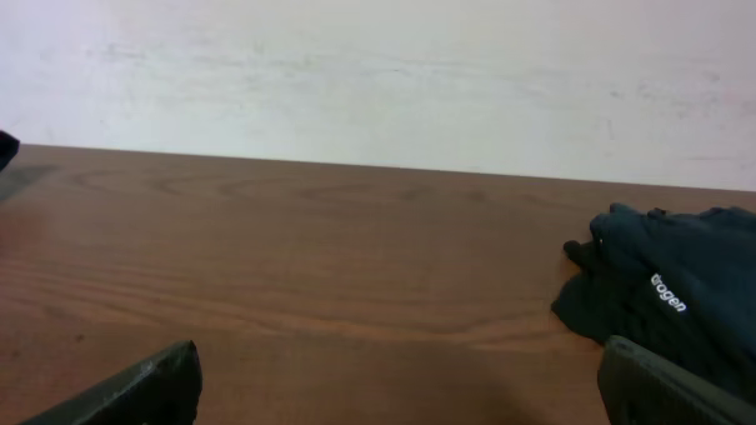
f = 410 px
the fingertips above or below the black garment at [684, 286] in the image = below
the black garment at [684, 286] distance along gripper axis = 0.20m
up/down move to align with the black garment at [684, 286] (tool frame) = down by 0.11m
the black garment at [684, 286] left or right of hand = right
